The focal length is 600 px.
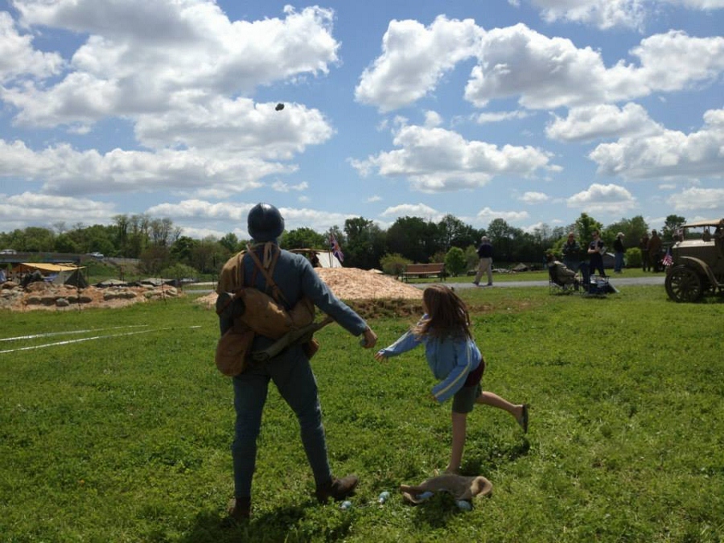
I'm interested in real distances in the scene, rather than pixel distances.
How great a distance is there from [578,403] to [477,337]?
403 cm

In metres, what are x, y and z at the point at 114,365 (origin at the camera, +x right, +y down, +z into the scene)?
(-3.80, 1.45, 9.27)

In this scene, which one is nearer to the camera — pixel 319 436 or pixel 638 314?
pixel 319 436

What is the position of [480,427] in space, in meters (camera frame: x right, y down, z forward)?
(1.08, 1.43, 5.51)

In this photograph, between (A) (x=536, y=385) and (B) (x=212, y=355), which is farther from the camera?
(B) (x=212, y=355)

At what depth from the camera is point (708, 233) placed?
13.8 meters

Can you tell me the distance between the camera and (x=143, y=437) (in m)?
5.83

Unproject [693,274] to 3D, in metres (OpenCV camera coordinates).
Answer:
(6.98, 0.07, 12.69)

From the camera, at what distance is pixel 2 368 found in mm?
9695

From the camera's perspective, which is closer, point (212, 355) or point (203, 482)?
point (203, 482)

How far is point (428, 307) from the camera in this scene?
14.5 ft

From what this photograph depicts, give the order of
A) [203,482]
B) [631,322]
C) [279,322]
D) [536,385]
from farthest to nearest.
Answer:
1. [631,322]
2. [536,385]
3. [203,482]
4. [279,322]

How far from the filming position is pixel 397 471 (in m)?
4.79

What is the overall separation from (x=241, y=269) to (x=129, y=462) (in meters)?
2.39

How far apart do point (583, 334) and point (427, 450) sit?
528cm

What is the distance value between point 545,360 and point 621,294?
8.03 meters

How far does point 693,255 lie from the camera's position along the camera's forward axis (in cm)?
1333

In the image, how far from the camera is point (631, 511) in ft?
12.6

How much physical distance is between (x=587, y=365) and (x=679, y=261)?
23.7 feet

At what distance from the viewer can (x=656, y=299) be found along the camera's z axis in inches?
532

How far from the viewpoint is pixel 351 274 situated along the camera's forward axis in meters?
21.3

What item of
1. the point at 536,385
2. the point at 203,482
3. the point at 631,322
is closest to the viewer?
the point at 203,482

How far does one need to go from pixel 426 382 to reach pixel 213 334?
631 centimetres
